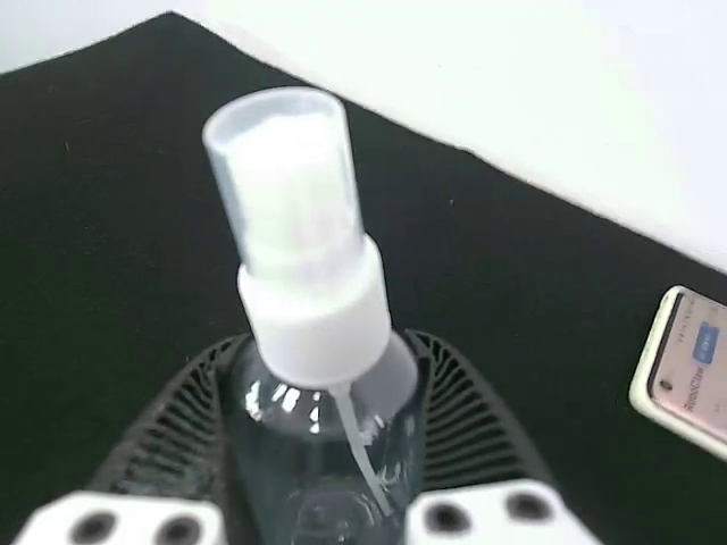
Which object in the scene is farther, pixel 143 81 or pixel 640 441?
pixel 143 81

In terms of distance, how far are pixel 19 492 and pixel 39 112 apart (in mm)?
242

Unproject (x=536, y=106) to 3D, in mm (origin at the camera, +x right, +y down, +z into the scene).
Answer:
(107, -95, 309)

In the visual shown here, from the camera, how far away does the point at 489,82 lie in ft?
1.040

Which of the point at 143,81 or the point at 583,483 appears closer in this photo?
the point at 583,483

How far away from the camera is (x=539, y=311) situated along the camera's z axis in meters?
0.242

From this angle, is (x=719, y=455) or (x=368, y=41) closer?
(x=719, y=455)

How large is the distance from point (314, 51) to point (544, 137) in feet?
0.575

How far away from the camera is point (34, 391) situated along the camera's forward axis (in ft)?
0.623

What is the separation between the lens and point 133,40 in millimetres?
387

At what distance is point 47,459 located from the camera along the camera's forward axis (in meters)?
0.172

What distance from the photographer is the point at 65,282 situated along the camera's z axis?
0.230 m

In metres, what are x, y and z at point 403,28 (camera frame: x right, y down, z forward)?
(0.030, -0.151, 0.330)

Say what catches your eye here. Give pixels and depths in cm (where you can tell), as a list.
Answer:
- clear bottle [314,430]
- phone [686,361]: 21.5 cm

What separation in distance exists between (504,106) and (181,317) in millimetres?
228

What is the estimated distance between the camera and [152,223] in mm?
260

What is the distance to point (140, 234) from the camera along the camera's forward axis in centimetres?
25.3

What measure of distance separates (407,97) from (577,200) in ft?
0.428
